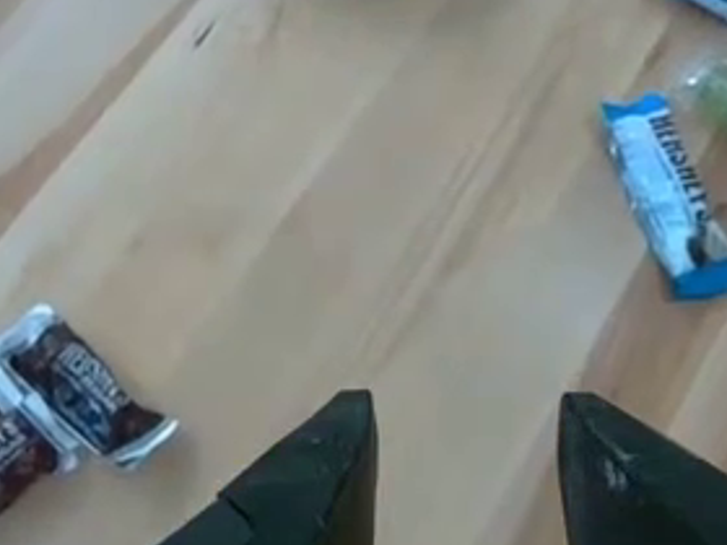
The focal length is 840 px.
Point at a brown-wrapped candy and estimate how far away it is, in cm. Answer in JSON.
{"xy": [50, 359], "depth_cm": 31.9}
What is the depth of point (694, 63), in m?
0.389
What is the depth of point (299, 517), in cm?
7.1
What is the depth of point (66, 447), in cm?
31.2
